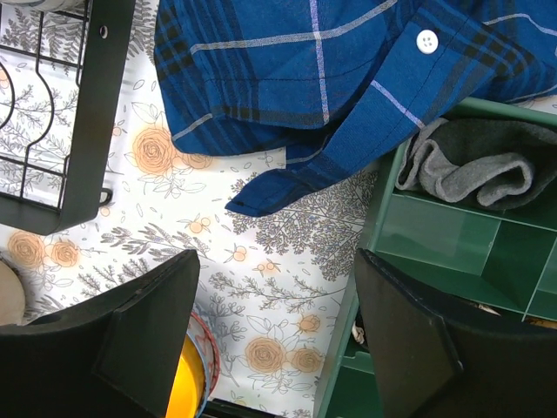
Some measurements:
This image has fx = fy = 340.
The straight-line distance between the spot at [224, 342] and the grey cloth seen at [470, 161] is 268 mm.
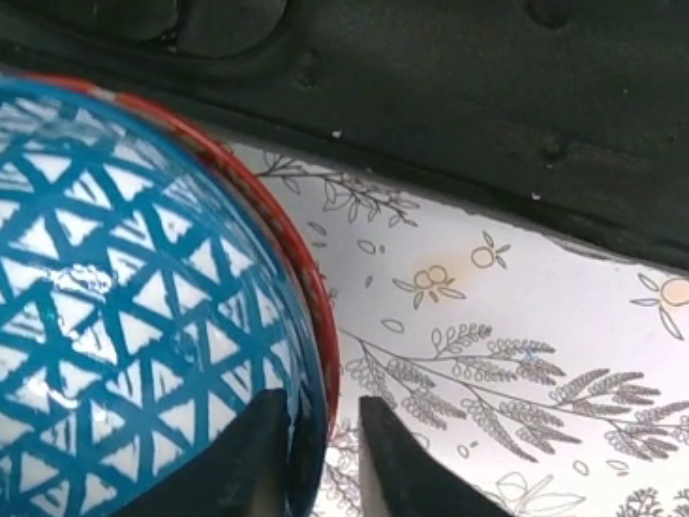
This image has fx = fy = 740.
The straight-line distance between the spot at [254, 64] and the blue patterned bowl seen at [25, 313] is 83 mm.
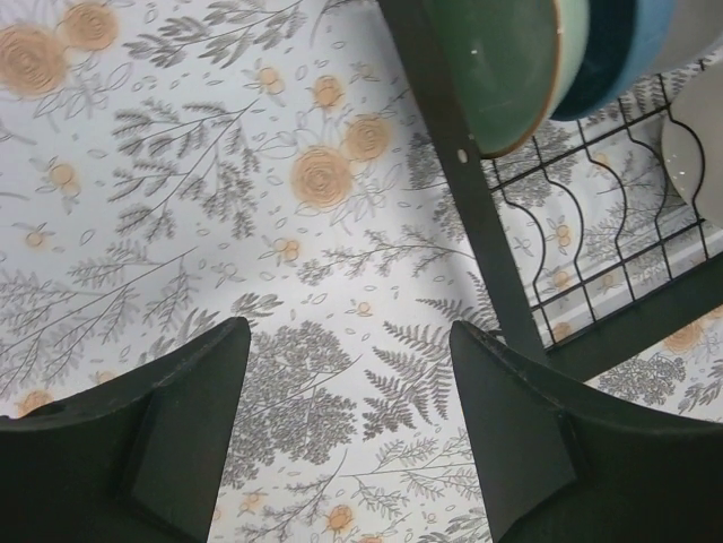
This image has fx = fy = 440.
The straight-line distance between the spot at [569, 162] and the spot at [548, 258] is 73 mm.
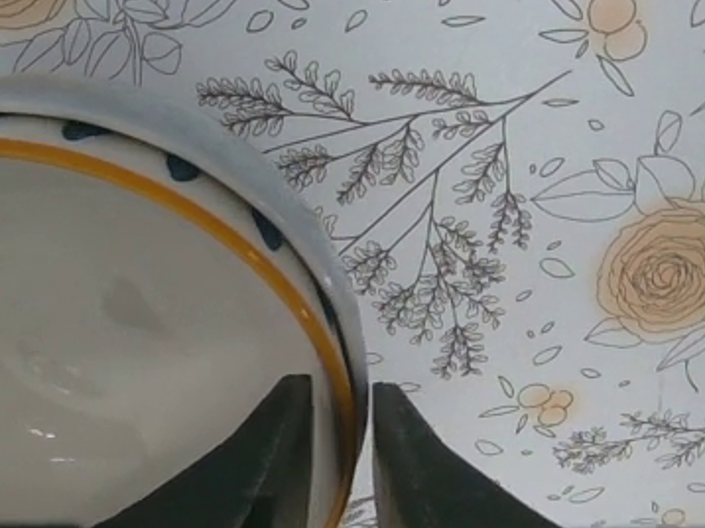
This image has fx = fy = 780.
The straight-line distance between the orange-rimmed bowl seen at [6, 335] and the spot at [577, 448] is 164 mm.
